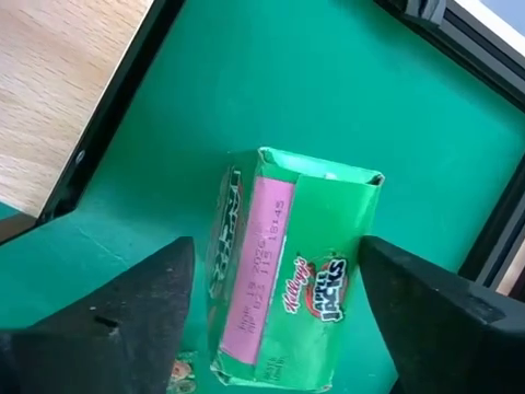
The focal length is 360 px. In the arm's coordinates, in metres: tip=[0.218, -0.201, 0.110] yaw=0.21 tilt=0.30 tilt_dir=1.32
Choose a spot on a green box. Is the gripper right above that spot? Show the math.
Green box: pixel (292, 280)
Where the gripper would land: (286, 256)
Error right in the image ~ 0.000 m
Error up in the image ~ -0.006 m
Image right, in the arm's axes = (cos(yaw), sin(yaw)) = (cos(0.21), sin(0.21)) = (0.978, 0.208)
Image up, in the arm's axes = (-sin(yaw), cos(yaw)) = (-0.208, 0.978)
Move = error right * image right + error up * image up = 0.000 * (0.978, 0.208) + (-0.006) * (-0.208, 0.978) = (0.001, -0.006) m
Target = tip + move = (0.218, -0.201) + (0.001, -0.006) = (0.219, -0.207) m
Distance to move = sqrt(0.001**2 + (-0.006)**2) = 0.006 m
Lined up (within 0.02 m)? 0.006 < 0.02, so yes
